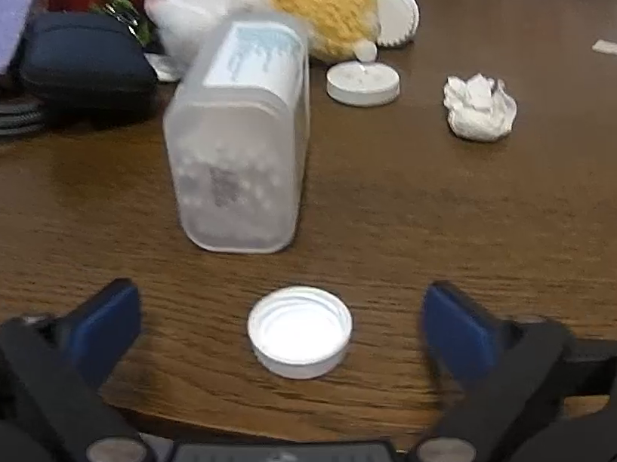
From the camera's view, which way should the crumpled tissue not be slid if it is meant to get closer to the white bottle cap near (300, 332) sideways: right or left? right
In 'the white bottle cap near (300, 332) is ___ the camera than the crumpled tissue', which phrase, closer to or farther from, would make the sentence wrong? farther from
With y measured upward from the image's bottom edge, is the y of the crumpled tissue greater than the y of the white bottle cap near (300, 332)? yes
To hold on to the crumpled tissue with a single half-width crop, which side should I cut away, right or left? left
Moving sideways, through which edge could the dark zip case near (87, 64) leave the frame only after the longer trip: right or left? right
With one ping from a sonar on the camera, would it pick up the echo off the crumpled tissue before the one off the white bottle cap near (300, 332)? no
